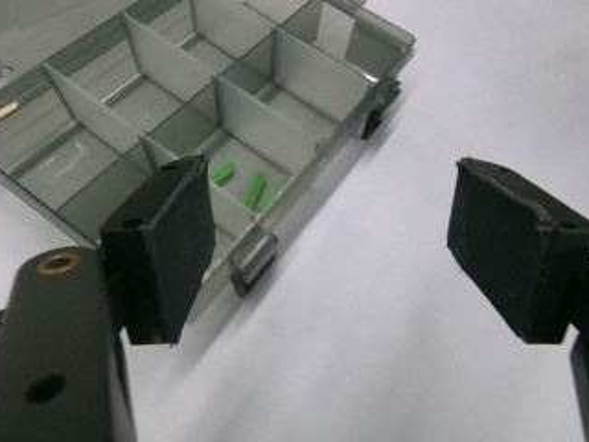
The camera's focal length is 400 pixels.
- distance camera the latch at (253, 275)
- 17.3 centimetres
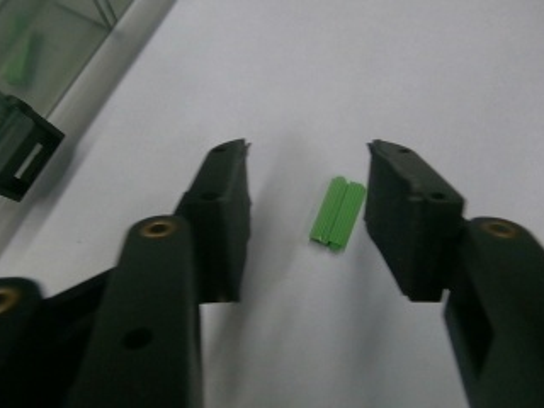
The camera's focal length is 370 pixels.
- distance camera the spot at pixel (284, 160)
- 13.7 centimetres
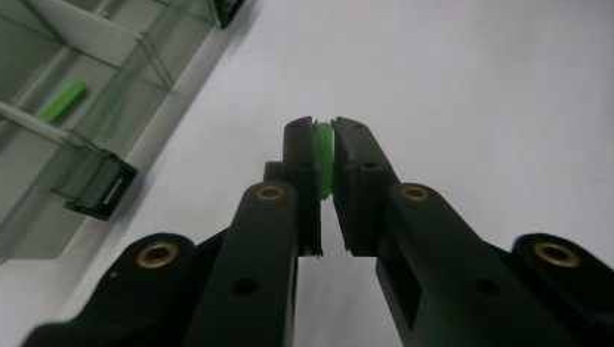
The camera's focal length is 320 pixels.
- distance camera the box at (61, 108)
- 15.6 centimetres
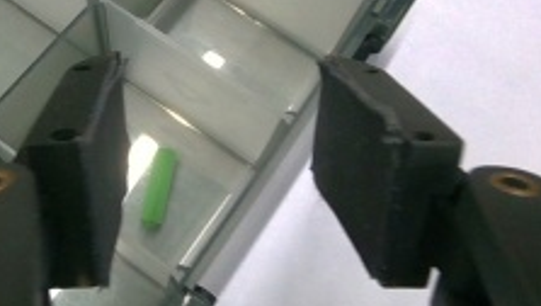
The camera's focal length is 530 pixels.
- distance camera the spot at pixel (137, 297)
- 15.4 centimetres
